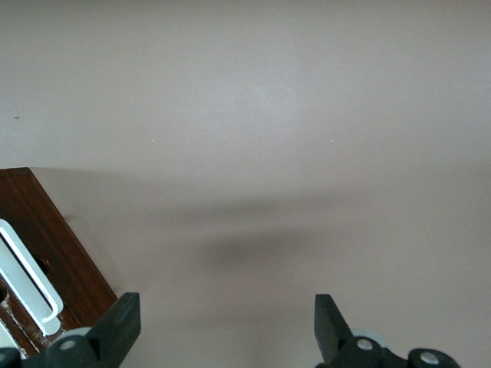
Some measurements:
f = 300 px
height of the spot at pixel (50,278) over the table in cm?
12.2 cm
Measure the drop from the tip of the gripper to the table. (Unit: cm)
41.4 cm
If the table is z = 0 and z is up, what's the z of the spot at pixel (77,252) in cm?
3.2 cm
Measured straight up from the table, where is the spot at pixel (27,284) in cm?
15.9 cm
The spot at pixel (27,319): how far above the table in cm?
17.3 cm
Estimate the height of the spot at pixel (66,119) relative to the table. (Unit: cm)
0.0 cm
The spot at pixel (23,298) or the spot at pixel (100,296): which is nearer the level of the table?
the spot at pixel (100,296)
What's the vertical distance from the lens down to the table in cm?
56.4 cm
